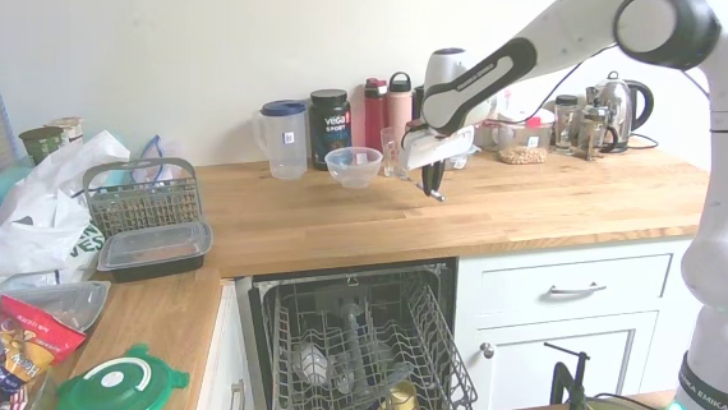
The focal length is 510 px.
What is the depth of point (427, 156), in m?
1.146
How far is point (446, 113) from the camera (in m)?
0.954
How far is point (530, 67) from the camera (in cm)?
83.4
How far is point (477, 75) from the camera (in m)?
0.894
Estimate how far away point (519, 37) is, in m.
0.841
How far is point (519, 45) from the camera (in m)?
0.831
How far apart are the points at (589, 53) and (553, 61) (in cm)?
5.3
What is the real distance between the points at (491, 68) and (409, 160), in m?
0.306
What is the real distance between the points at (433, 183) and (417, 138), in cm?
15.3
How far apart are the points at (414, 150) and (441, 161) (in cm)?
11.0
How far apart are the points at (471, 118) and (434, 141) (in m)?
0.169
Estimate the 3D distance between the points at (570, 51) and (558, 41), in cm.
2.5
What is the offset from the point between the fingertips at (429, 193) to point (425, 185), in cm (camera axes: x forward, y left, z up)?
-1.4, 1.2, 1.9
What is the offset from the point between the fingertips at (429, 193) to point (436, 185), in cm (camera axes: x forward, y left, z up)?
-1.9, -1.2, 1.9
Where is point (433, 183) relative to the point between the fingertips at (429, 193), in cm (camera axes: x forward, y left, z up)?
-2.8, -0.4, 2.5
